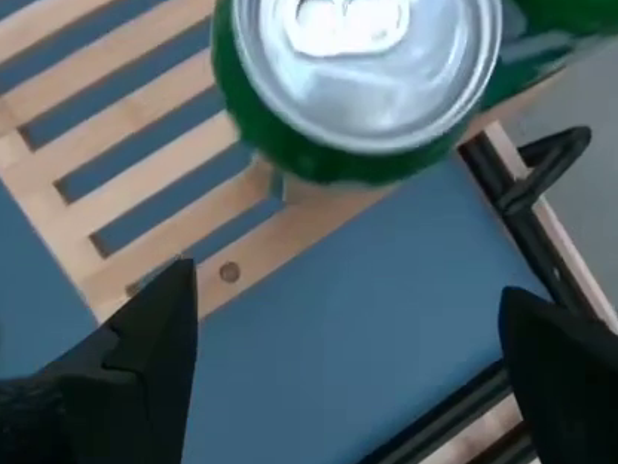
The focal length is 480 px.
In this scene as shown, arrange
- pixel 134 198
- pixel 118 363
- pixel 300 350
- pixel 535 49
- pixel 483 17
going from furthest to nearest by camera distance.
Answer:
pixel 300 350, pixel 134 198, pixel 535 49, pixel 483 17, pixel 118 363

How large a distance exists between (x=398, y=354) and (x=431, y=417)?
54 millimetres

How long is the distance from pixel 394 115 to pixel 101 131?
0.512ft

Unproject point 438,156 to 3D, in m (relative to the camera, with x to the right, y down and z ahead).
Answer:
(0.030, -0.017, 0.110)

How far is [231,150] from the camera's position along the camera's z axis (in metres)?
0.217

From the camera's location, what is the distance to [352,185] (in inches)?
4.38

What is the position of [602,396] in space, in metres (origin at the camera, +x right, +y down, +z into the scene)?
(0.044, 0.025, 0.070)

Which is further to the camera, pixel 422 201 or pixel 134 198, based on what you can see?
pixel 422 201

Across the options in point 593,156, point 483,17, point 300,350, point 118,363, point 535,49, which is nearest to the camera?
point 118,363

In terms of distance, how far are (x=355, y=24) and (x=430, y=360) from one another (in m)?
0.337

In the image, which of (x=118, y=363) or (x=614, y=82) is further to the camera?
(x=614, y=82)

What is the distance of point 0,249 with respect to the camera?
361 millimetres

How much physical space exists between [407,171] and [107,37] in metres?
0.165

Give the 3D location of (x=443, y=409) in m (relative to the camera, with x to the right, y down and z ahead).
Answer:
(0.106, 0.139, 0.374)

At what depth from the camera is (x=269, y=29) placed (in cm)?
9.2

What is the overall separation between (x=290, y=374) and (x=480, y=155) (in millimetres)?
230

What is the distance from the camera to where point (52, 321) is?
0.362 meters

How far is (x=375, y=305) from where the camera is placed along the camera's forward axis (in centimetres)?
38.3

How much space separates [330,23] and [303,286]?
297 millimetres

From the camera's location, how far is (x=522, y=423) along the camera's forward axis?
0.370 metres

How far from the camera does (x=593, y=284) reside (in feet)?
1.300

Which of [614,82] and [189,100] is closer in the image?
[189,100]

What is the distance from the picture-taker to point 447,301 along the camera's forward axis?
1.276ft
